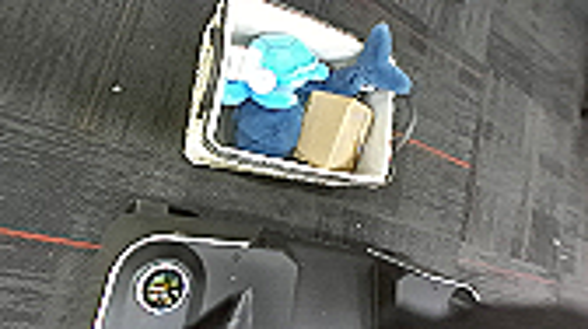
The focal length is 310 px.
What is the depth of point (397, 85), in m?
0.65
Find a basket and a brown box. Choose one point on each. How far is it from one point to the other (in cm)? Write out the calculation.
Basket: at (208, 113), depth ≈ 50.6 cm
Brown box: at (330, 131), depth ≈ 57.8 cm
Offset in the image plane ≈ 20.8 cm
Depth offset = 57.8 - 50.6 = 7.2 cm
Total distance = √(offset in the image plane² + depth offset²) = √(20.8² + 7.2²) = 22.0 cm
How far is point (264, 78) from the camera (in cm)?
55.5
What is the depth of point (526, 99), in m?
1.22
